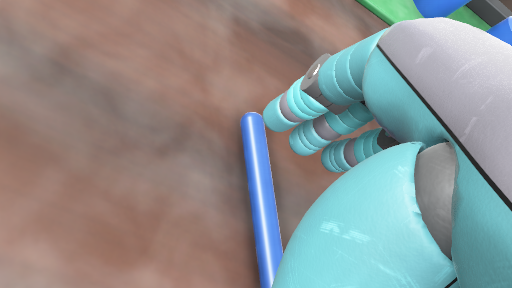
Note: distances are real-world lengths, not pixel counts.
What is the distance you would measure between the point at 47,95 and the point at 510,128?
175 mm

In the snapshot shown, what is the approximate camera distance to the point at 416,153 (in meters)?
0.084

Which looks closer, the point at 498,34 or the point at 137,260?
the point at 137,260

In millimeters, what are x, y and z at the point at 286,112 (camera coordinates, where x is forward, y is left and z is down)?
(189, -12, -12)

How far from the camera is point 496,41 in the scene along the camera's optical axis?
0.330ft

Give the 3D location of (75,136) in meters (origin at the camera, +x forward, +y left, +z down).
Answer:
(0.196, 0.073, -0.003)

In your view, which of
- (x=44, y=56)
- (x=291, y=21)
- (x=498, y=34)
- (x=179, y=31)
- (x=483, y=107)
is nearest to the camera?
(x=483, y=107)

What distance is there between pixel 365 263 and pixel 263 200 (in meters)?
0.145

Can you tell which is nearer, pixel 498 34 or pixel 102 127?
pixel 102 127

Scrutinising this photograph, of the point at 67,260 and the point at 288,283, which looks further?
the point at 67,260

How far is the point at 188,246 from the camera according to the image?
0.206 metres

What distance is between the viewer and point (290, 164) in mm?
260

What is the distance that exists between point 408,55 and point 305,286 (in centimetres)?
5.4

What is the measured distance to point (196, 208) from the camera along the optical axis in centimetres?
21.6

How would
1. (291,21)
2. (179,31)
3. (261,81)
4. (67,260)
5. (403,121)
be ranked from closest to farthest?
(403,121) < (67,260) < (179,31) < (261,81) < (291,21)

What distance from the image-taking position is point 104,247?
0.608ft

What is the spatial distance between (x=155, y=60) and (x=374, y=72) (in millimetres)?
144

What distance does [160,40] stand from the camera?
0.793 ft

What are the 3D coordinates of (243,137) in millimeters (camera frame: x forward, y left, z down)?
(242, 6, -3)

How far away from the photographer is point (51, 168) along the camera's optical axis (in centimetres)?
18.5

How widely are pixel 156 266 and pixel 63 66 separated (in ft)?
0.303

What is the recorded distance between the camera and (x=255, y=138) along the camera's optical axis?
0.783ft
